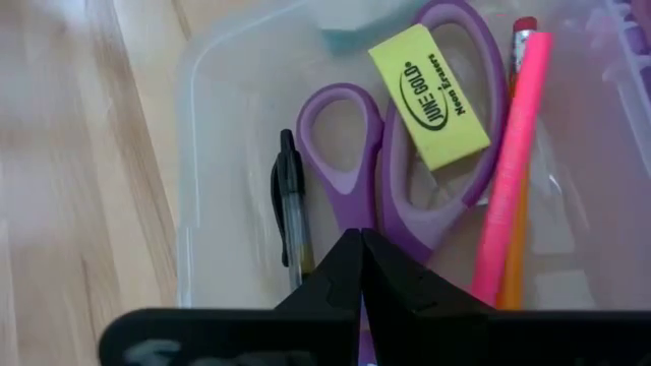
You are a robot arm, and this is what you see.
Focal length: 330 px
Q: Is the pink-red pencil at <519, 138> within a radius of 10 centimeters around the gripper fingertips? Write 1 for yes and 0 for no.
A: 1
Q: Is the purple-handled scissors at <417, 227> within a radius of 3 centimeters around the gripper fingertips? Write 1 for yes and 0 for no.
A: 1
